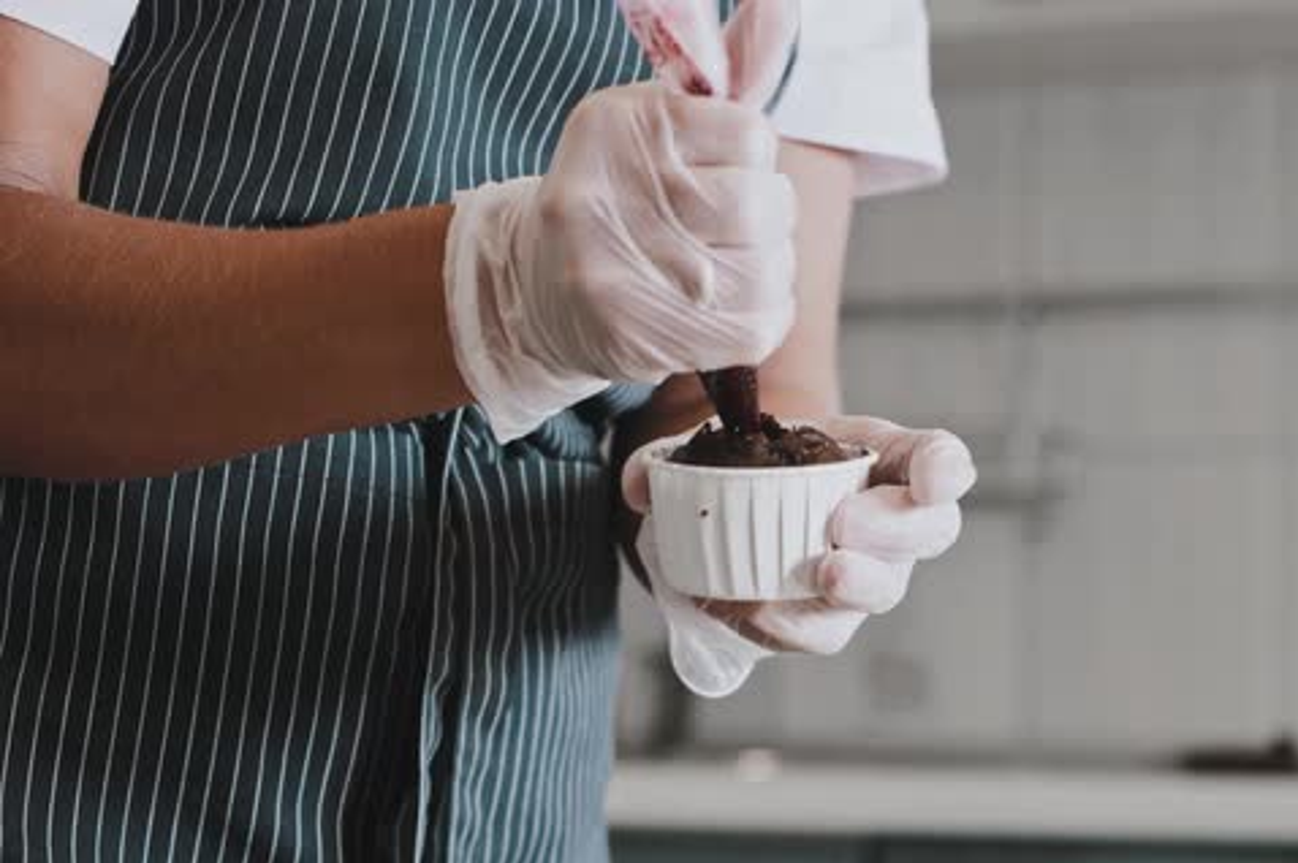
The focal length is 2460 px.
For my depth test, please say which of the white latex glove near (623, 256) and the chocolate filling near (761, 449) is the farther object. I think the chocolate filling.
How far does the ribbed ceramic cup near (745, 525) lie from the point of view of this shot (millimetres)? It's about 875 millimetres away.
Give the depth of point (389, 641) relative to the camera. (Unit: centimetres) About 95.5 centimetres from the camera.
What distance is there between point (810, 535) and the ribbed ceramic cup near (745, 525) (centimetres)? Somewhere around 3.1 centimetres.
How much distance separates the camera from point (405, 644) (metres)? Roughly 0.958 metres.
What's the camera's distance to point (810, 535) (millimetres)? Estimated at 894 millimetres.
